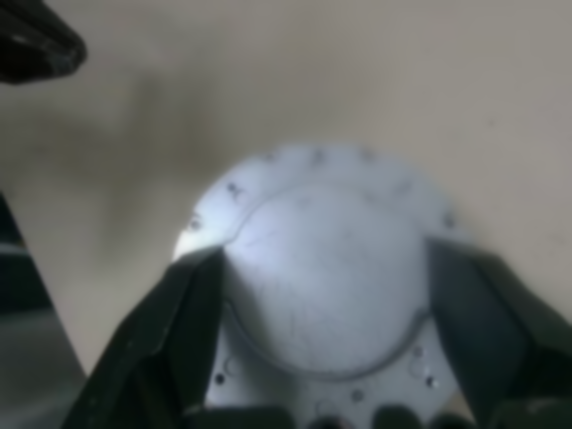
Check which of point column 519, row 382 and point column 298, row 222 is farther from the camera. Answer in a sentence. The more distant is point column 298, row 222.
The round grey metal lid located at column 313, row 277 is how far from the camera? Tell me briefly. Roughly 9.5 cm from the viewpoint.
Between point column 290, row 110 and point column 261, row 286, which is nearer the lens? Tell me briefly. point column 261, row 286
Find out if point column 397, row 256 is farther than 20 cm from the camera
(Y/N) N
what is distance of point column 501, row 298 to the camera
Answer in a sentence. The camera is 6.6 cm from point column 501, row 298.
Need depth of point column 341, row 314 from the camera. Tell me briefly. Close to 9.2 cm.
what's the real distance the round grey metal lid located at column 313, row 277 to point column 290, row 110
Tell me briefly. Best guess: 8.5 cm.
